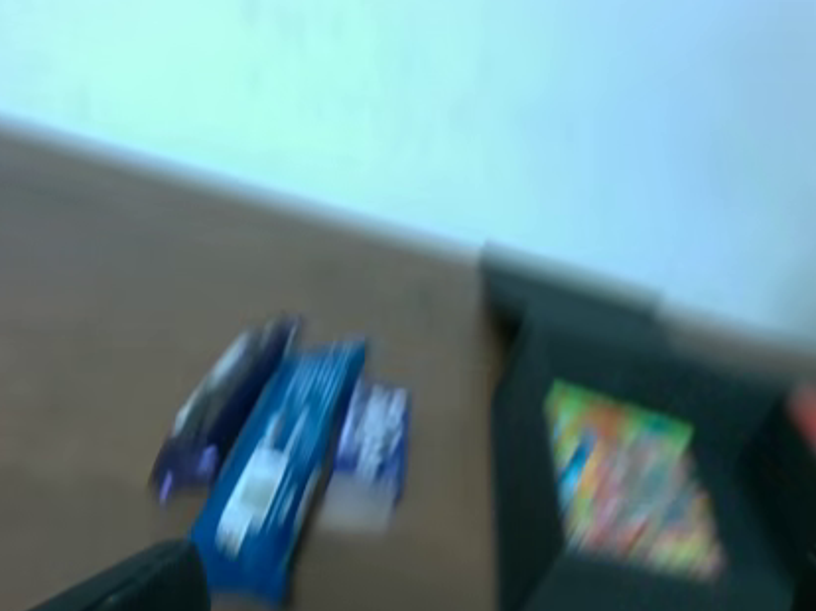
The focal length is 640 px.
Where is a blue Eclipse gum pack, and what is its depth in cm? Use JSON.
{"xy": [251, 517], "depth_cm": 28.7}
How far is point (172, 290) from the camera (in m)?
0.421
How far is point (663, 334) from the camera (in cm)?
60.1
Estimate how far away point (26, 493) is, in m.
0.281
